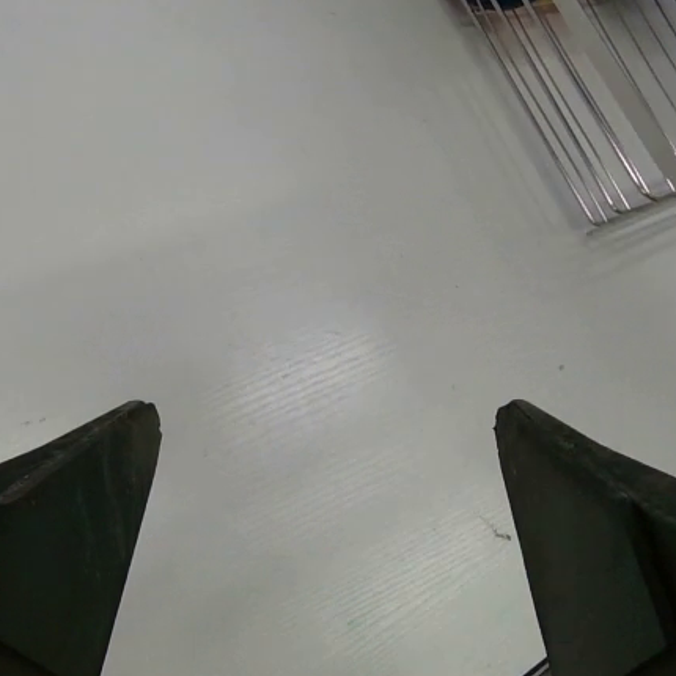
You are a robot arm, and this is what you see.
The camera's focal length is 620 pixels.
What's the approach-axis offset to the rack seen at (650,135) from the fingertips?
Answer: 26.0 cm
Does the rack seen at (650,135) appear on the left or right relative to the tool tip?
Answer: Right
